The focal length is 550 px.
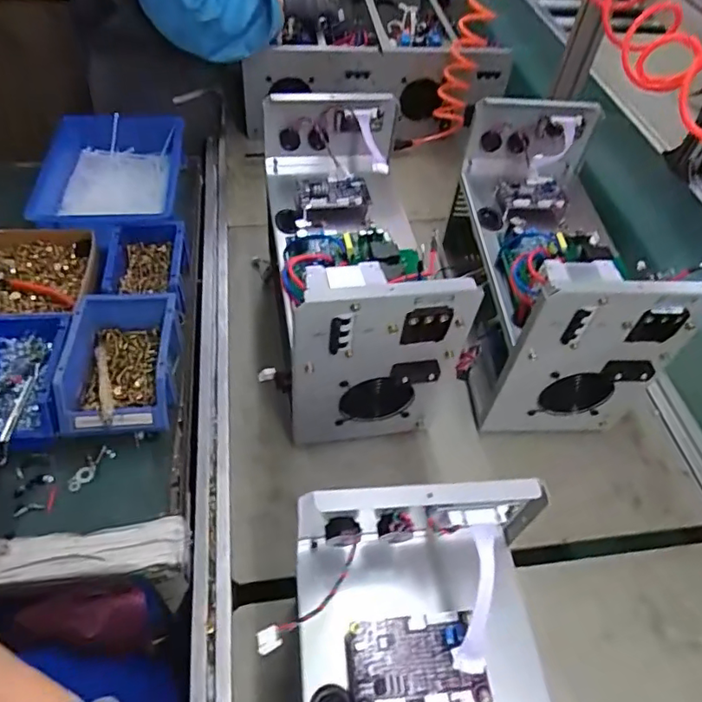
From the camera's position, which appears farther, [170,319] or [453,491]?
[170,319]

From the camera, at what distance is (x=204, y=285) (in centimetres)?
90.1

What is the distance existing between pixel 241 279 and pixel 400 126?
49.2 centimetres

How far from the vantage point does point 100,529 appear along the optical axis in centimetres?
59.7

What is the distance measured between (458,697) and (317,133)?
2.048ft

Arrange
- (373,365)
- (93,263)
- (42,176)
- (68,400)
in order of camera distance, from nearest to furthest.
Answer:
(373,365) → (68,400) → (93,263) → (42,176)

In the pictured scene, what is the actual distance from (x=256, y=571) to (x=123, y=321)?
1.203 ft

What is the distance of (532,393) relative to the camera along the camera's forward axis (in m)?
0.650

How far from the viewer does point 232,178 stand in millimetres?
1055

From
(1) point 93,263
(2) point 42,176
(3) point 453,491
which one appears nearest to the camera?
(3) point 453,491

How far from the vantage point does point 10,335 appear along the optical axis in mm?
695

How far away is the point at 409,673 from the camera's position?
38.3cm

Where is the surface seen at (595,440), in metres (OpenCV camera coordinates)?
(0.331, 0.121, 0.741)

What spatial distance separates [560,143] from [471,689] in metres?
0.652

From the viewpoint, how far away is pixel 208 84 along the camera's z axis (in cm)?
101.8

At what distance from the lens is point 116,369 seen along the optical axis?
0.704 m

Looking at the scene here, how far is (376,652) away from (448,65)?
0.995 m

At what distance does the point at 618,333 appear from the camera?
565mm

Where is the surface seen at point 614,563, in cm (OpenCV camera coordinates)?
(30.6, 24.7, 64.0)

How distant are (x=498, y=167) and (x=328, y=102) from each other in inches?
10.85

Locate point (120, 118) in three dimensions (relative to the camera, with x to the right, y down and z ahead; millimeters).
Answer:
(-397, -400, 929)

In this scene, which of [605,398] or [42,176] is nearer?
[605,398]

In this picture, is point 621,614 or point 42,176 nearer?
point 621,614
